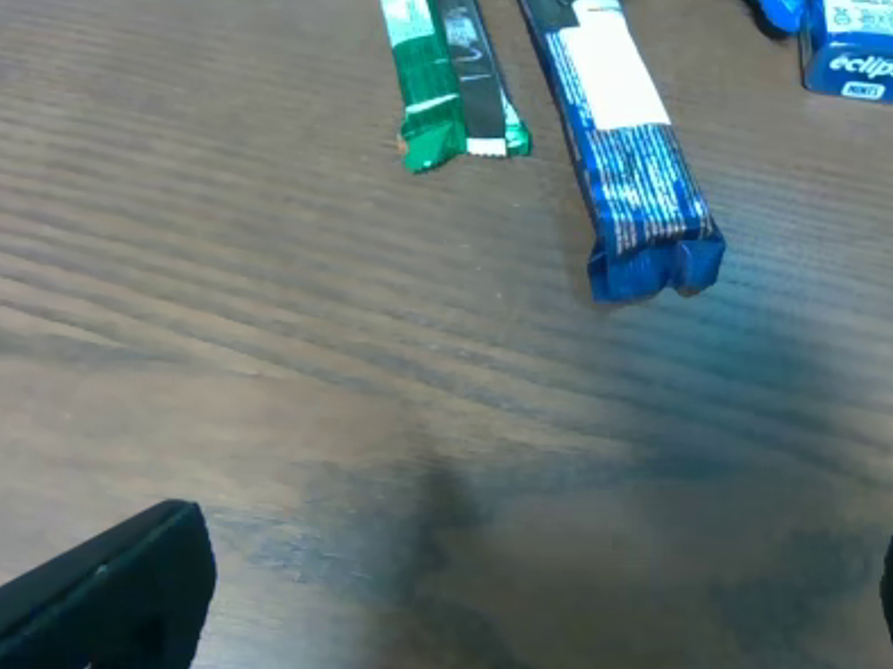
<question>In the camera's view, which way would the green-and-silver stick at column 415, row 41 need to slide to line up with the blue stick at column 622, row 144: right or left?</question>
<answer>right</answer>
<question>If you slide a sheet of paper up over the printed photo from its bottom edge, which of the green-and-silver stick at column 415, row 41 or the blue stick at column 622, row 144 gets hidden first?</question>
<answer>the blue stick</answer>
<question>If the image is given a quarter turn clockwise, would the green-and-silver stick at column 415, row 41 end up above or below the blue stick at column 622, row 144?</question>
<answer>above</answer>
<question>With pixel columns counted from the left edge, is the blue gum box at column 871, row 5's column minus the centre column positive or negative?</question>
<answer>positive</answer>
